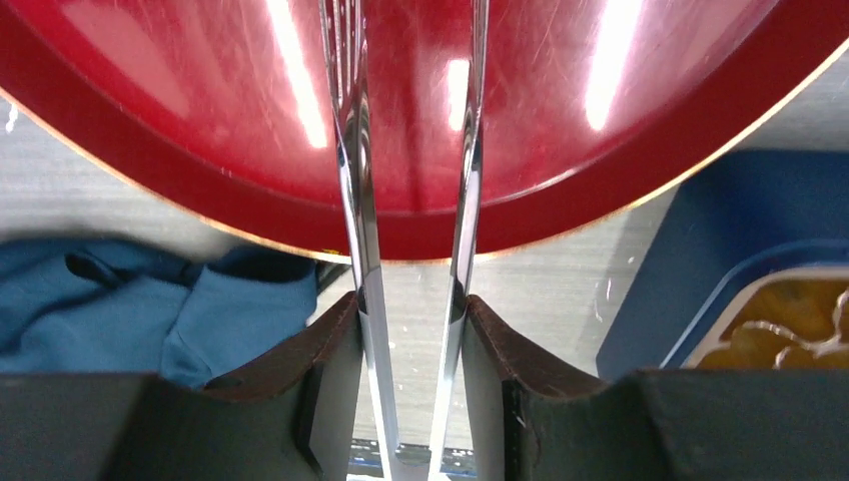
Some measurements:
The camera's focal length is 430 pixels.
- Give me the fingertip distance to the navy cloth seen at (113, 308).
- 205 mm
- How far in front of the end effector tip, along its axis, is the red tray seen at (175, 85)?
- 84 mm
- In this picture, the red tray seen at (175, 85) is left of the gripper or right?
- Left
